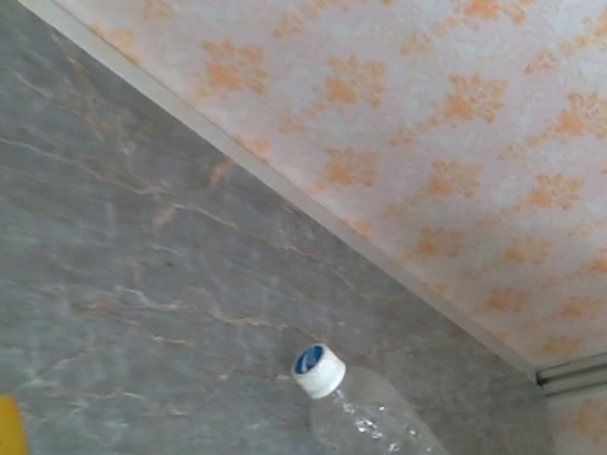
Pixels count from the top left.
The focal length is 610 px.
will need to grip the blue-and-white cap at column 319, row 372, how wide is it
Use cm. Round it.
3
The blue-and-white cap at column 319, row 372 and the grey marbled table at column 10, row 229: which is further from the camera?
blue-and-white cap
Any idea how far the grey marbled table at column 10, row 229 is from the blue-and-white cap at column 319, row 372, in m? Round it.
0.20
